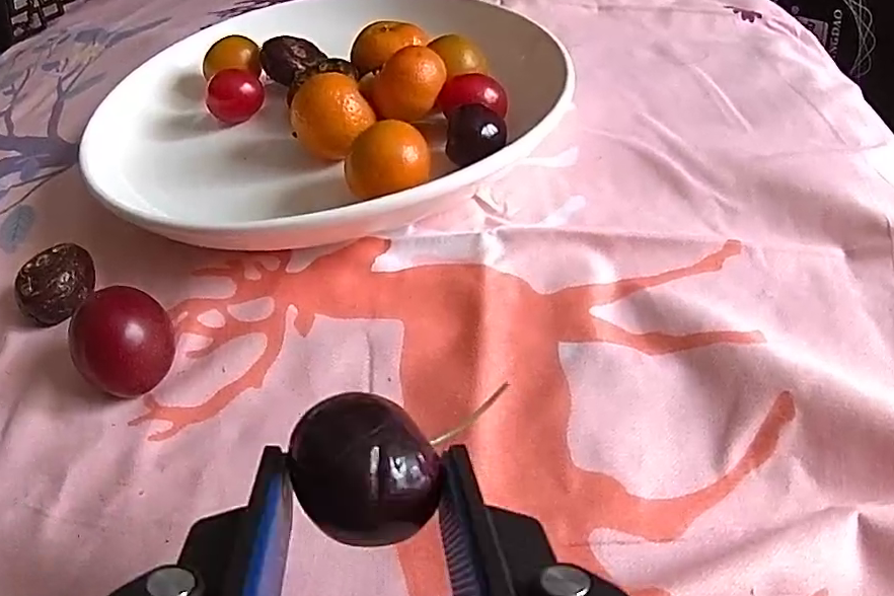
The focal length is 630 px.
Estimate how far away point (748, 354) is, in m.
0.18
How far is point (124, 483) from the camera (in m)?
0.19
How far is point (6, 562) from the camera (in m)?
0.17
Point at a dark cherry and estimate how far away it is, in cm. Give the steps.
Pixel: (366, 468)
Opposite edges: (313, 408), (412, 534)
Apparent span = √((412 − 313)² + (534 − 408)²) = 160 px
True span ≈ 3.0 cm
Distance = focal length × true span / apparent span = 630 × 3.0 / 160 = 11.8 cm
